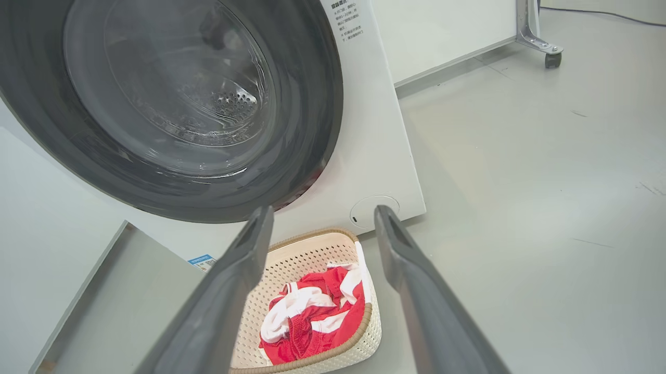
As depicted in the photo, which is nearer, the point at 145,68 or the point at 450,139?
the point at 145,68

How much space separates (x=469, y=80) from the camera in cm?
97.5

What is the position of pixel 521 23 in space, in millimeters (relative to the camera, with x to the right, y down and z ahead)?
(675, -662, 878)

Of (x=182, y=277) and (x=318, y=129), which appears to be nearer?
(x=318, y=129)

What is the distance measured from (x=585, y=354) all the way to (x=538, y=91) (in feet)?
2.51

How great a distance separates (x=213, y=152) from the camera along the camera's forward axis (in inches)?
18.73

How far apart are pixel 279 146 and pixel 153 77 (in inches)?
8.75

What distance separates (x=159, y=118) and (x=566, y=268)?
0.76 metres

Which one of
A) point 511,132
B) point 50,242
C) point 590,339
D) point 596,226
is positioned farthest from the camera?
point 50,242

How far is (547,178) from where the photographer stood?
55.7 cm

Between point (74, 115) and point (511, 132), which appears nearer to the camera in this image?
point (74, 115)

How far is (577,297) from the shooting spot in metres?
0.39

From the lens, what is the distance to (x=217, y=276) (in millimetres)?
74

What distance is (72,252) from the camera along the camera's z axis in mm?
950

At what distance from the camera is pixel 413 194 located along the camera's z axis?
1.804 ft

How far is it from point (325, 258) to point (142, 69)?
1.554ft

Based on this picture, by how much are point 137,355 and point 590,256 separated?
111.2 centimetres

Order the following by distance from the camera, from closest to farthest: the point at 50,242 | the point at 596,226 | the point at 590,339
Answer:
the point at 590,339 → the point at 596,226 → the point at 50,242

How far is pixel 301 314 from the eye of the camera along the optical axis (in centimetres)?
48.3

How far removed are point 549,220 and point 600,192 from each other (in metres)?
0.12

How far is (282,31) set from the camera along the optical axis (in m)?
0.32

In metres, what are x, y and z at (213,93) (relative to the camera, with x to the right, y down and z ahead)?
(-0.200, -0.189, 0.421)

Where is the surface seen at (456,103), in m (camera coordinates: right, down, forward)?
(0.441, -0.370, 0.903)
